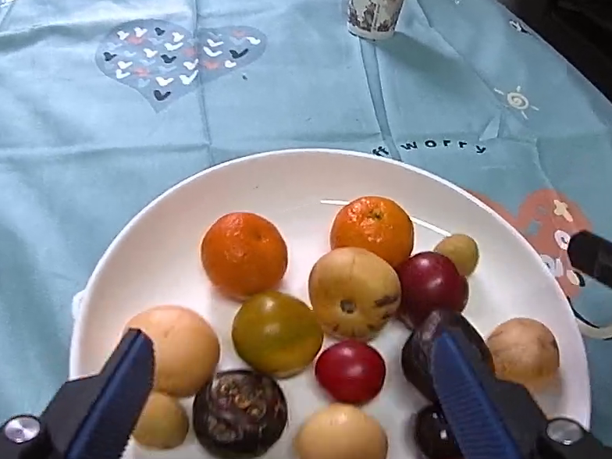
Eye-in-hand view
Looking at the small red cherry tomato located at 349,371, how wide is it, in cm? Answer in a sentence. The small red cherry tomato located at 349,371 has a width of 3.0 centimetres.
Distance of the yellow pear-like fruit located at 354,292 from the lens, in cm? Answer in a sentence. The yellow pear-like fruit located at 354,292 sits 21.8 centimetres from the camera.
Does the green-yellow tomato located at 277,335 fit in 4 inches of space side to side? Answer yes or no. Yes.
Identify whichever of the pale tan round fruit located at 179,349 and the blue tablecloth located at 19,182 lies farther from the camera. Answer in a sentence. Of the pale tan round fruit located at 179,349 and the blue tablecloth located at 19,182, the one with the larger depth is the blue tablecloth.
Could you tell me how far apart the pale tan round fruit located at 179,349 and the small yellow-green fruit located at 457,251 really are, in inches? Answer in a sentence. The distance separating the pale tan round fruit located at 179,349 and the small yellow-green fruit located at 457,251 is roughly 6.0 inches.
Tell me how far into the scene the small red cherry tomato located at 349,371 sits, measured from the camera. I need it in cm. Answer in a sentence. Looking through the camera, the small red cherry tomato located at 349,371 is about 20.3 centimetres away.
